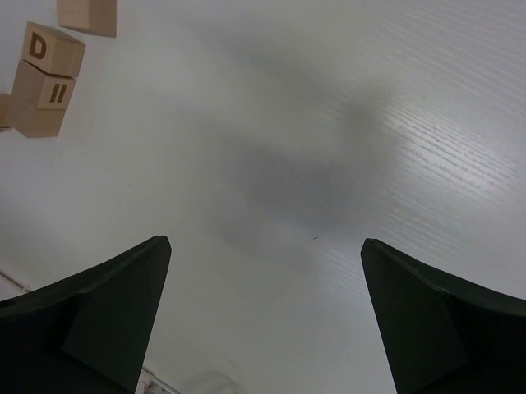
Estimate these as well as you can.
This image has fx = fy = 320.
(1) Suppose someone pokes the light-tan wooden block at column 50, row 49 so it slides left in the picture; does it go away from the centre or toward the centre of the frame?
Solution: away from the centre
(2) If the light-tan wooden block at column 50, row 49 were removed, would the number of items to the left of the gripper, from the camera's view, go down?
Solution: yes
